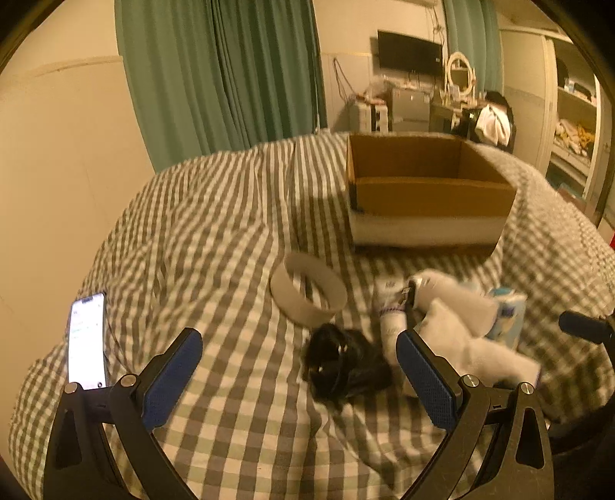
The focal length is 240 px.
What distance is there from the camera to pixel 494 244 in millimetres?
246

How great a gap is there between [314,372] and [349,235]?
0.216m

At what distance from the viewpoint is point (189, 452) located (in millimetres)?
88

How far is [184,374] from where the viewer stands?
84 millimetres

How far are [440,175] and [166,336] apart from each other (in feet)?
1.556

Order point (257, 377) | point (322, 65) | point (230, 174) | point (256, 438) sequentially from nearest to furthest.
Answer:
point (256, 438) → point (257, 377) → point (230, 174) → point (322, 65)

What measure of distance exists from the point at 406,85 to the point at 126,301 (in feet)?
8.223

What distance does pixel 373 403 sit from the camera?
0.518 ft

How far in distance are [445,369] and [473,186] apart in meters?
0.225

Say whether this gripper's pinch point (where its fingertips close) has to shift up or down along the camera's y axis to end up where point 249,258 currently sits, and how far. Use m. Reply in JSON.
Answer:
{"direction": "up", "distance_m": 0.039}

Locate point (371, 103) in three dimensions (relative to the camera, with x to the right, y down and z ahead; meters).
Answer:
(0.620, -1.352, 1.604)

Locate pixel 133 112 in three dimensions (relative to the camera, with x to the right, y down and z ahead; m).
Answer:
(-0.594, -0.540, 0.565)

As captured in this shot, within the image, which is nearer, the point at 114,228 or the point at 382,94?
the point at 114,228

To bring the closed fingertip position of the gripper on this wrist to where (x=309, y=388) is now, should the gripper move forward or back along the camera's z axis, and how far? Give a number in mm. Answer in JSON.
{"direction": "forward", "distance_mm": 34}

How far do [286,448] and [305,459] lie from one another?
0.79 inches

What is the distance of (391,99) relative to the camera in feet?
5.176

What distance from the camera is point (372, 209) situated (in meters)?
0.243

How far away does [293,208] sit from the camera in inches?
16.07

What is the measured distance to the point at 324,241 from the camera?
339mm

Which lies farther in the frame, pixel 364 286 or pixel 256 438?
pixel 364 286

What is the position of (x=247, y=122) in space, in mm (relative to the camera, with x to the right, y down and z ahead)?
(-515, -1428, 2060)

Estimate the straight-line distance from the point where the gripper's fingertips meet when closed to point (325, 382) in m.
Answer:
0.065

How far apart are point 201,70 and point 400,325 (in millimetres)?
1902

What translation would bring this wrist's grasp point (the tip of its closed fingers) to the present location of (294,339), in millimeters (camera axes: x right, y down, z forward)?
(-3, 33, 73)

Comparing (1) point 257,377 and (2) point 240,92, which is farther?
(2) point 240,92

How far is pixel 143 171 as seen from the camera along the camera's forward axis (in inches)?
26.13

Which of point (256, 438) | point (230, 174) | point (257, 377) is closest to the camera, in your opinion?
point (256, 438)
